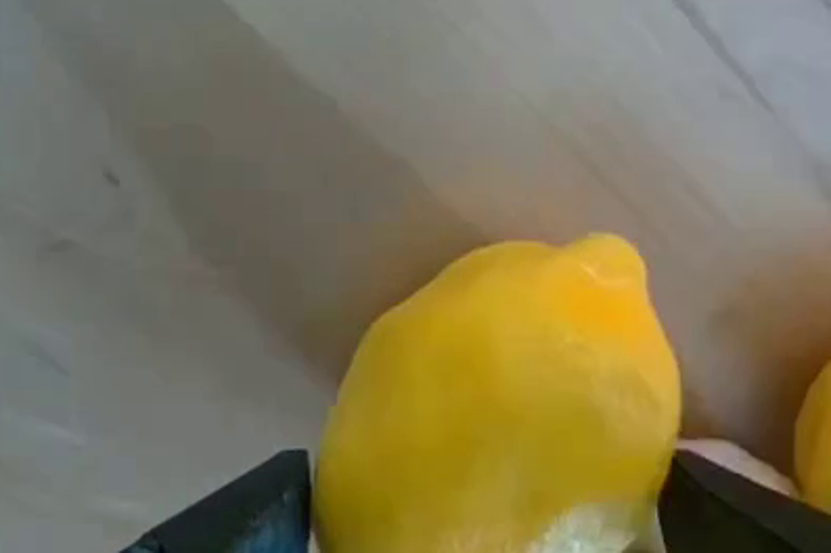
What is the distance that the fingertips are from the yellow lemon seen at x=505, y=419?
0.023m
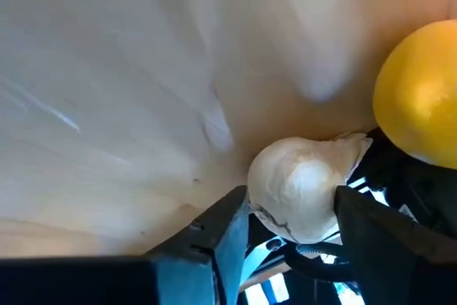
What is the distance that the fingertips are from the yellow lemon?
0.064m
